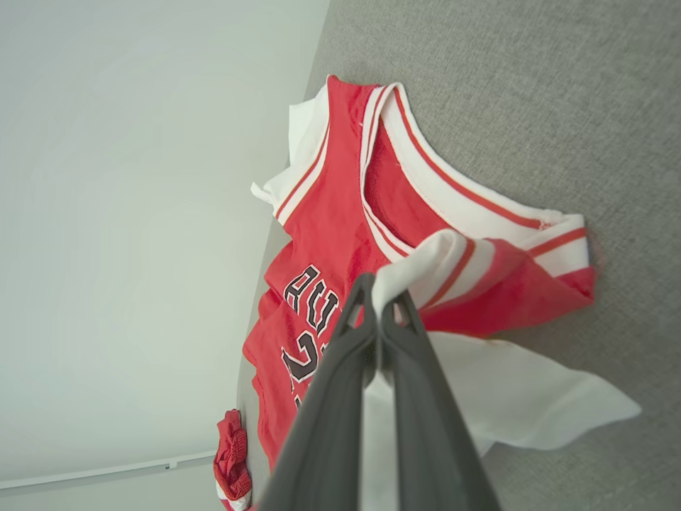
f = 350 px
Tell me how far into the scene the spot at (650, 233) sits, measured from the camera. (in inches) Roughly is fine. I'd estimate 4 in.
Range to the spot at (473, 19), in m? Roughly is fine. Roughly 0.15 m from the viewpoint.
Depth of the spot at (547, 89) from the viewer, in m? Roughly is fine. I'd say 0.12 m.
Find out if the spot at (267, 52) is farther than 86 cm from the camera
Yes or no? No.
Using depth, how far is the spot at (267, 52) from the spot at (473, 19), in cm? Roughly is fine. Roughly 45 cm.
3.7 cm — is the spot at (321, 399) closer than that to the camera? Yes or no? No.
